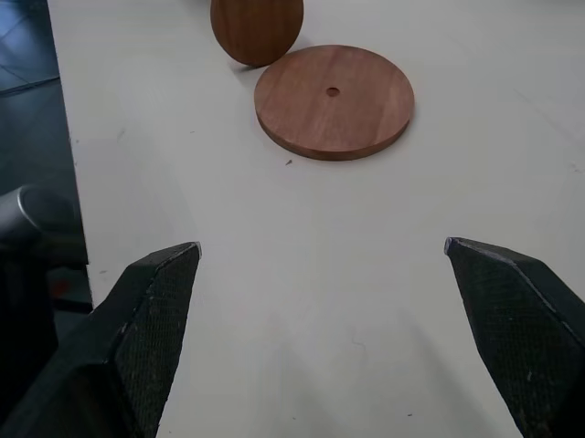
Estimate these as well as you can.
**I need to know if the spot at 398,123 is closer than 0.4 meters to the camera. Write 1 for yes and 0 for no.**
1

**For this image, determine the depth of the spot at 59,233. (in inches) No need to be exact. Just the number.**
16

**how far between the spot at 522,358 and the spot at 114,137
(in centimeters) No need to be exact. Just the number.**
33

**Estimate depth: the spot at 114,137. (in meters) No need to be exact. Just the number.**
0.31

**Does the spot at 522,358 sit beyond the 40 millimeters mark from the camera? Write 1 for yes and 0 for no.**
1

